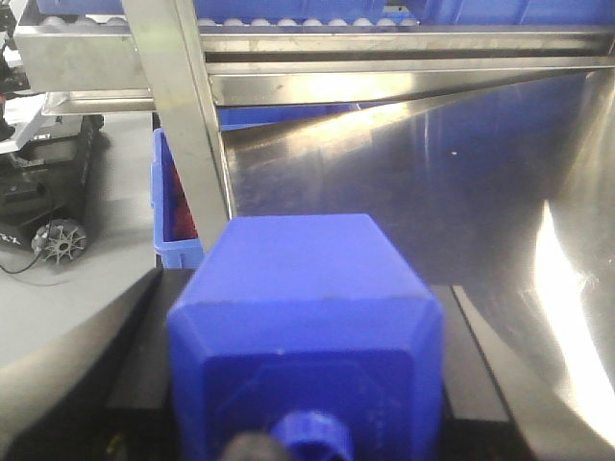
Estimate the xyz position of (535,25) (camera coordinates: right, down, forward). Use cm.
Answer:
(32.7, -25.4, 65.7)

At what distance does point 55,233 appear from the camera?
4.709ft

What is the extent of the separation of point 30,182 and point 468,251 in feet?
4.828

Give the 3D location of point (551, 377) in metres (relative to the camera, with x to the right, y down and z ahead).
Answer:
(0.187, 0.124, 0.353)

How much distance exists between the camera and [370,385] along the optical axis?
0.228ft

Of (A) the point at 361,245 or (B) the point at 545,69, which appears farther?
(B) the point at 545,69

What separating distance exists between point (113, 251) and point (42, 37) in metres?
1.106

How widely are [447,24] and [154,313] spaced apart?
639 mm

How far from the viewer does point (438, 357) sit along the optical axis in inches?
2.93

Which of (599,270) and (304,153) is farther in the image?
(304,153)

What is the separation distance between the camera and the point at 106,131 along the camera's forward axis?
6.526ft

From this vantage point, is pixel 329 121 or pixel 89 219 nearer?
pixel 329 121

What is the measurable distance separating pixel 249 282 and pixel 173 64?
0.461 metres

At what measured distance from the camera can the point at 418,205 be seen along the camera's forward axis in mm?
478

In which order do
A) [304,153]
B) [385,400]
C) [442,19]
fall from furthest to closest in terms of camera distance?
[442,19] → [304,153] → [385,400]

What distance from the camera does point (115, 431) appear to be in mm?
74

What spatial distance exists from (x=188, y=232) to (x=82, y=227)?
0.724 m

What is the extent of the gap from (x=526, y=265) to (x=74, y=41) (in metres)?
0.502

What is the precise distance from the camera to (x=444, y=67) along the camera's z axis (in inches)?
23.94

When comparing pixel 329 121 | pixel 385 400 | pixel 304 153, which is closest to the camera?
pixel 385 400

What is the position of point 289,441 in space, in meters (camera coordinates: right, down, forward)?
(-0.001, 0.032, 0.067)

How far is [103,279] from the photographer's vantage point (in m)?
1.435

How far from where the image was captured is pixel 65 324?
4.361 feet
